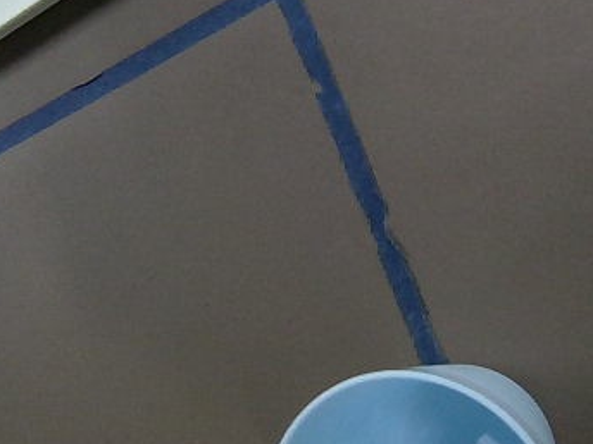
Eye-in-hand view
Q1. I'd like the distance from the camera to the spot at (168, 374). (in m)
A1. 0.317 meters

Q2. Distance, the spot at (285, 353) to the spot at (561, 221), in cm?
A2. 11.0 centimeters

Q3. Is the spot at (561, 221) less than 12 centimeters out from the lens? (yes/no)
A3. No

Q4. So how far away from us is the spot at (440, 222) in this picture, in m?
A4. 0.276 meters

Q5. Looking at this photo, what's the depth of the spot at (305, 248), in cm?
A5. 29.6 centimeters

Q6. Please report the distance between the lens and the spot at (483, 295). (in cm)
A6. 27.0 centimeters

